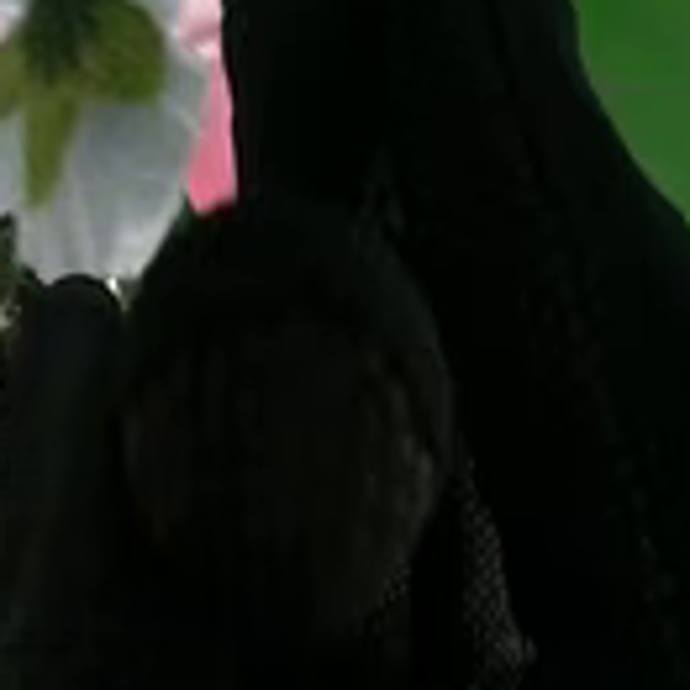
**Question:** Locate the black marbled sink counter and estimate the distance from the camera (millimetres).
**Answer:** I'd need a view that shows the black marbled sink counter, and this one doesn't.

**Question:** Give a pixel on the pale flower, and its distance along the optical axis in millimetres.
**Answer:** 81,192, 105 mm

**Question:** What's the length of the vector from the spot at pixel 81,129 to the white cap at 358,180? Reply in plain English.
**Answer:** No white cap in view, so I can't say.

